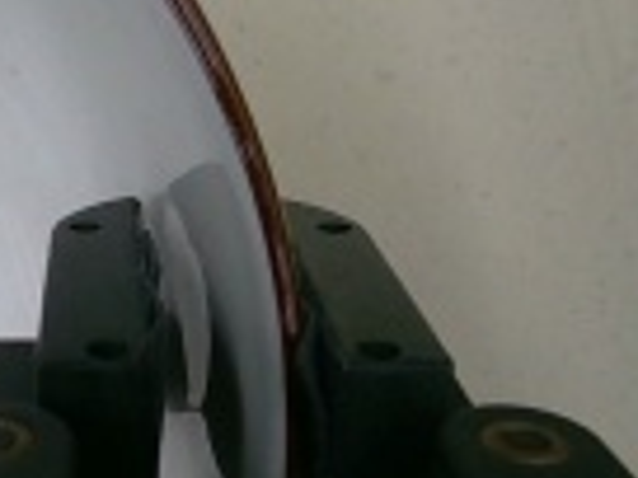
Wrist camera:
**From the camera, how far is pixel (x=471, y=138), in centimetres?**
14.0 centimetres

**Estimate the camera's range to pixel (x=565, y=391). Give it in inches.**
5.7 inches

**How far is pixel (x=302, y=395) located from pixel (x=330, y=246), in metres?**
0.021 metres

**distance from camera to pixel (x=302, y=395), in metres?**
0.086 metres

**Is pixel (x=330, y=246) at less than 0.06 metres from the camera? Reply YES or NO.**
NO

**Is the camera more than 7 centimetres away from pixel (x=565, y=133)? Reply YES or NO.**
YES

